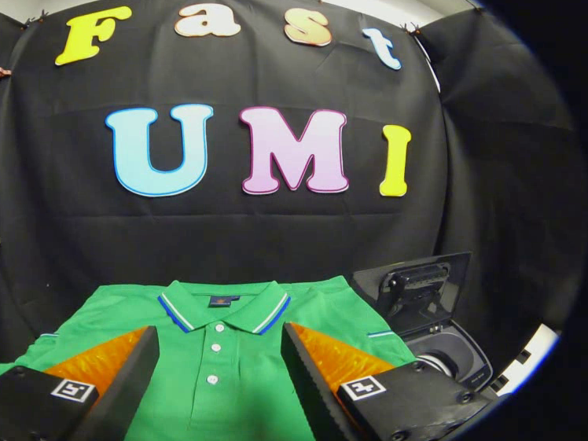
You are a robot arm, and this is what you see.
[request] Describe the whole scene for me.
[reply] A green polo shirt is laid out in front of a black fabric backdrop with colorful letters spelling "Fast UMI". Two gripper fingers with orange parts and black-and-white square markers reach in from the bottom of the view. A dark device with a raised lid sits to the right of the shirt.
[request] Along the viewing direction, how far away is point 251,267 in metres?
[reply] 0.871
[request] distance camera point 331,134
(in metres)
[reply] 0.847
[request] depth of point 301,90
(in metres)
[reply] 0.779
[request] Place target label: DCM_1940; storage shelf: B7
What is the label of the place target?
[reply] DCM_1940
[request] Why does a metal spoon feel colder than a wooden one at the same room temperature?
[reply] Metal conducts heat away from your hand faster than wood does.
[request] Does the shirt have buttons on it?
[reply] Yes, it does.
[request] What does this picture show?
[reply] It shows a gripper in front of a green collared shirt, with colorful letters on a black backdrop behind it.
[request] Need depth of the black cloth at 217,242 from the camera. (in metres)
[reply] 0.814
